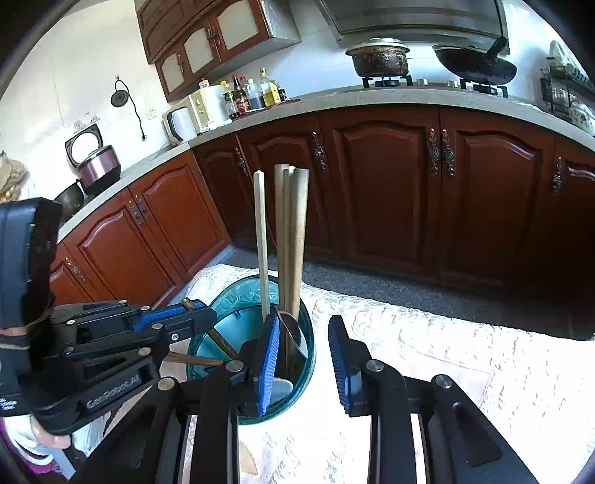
pixel (438, 202) further from lens than pixel (202, 158)
(Y/N)
=> N
pixel (447, 349) further from lens than pixel (166, 215)
(Y/N)
=> N
pixel (477, 234) further from lens than pixel (147, 309)
(Y/N)
=> Y
Could you tell me how far apart pixel (438, 202) and pixel (166, 215) really are, in centimetres? Number only.
=> 123.5
What is the true 3D distance from pixel (202, 158) to pixel (144, 248), in centimetres? Number only.
=> 56.8
Can you measure pixel (447, 349) to pixel (147, 309), in centimetres? Number only.
=> 27.7
